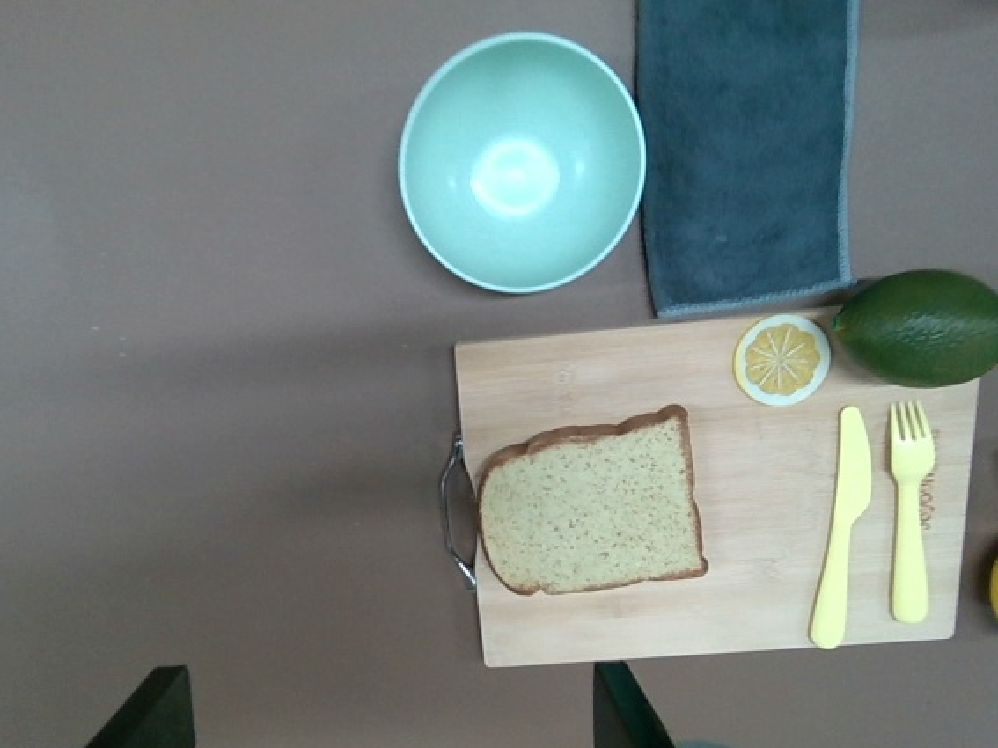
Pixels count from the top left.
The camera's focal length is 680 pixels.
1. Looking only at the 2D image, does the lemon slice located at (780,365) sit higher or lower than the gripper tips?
Higher.
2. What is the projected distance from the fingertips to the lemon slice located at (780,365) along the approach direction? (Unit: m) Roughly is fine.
0.27 m.
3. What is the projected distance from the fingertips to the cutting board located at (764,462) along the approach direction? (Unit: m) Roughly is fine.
0.28 m.
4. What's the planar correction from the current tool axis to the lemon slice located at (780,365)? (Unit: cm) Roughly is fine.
Right 23 cm / up 7 cm.
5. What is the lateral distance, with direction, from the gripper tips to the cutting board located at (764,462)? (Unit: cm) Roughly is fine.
Right 23 cm.
